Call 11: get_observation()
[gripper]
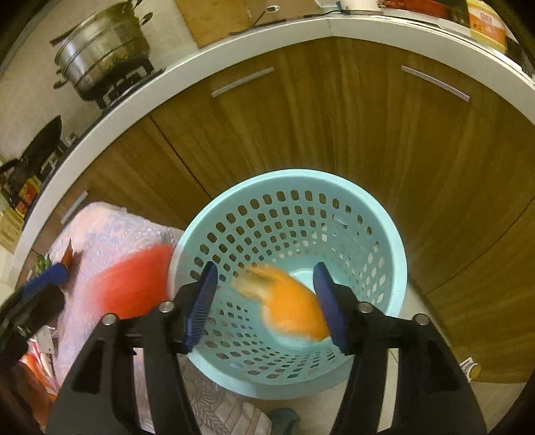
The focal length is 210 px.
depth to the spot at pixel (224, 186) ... 21 inches
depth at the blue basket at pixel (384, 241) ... 7 inches
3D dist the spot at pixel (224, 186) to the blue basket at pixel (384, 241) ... 17 inches
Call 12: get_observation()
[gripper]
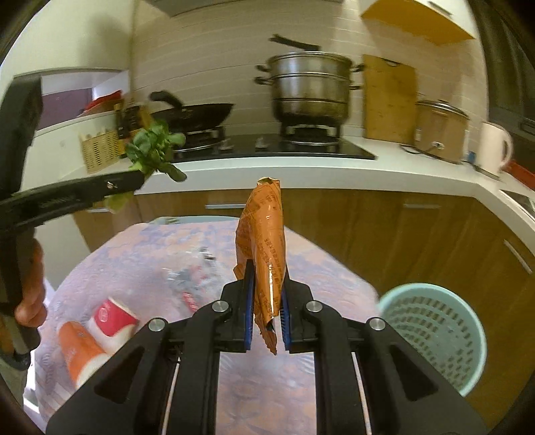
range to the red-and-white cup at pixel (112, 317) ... 7 inches
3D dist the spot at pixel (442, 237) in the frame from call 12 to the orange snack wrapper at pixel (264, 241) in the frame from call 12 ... 28 inches
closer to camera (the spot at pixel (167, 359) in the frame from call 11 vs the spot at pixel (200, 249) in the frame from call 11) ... the spot at pixel (167, 359) in the frame from call 11
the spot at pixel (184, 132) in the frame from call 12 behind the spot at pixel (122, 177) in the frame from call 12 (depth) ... 19 inches
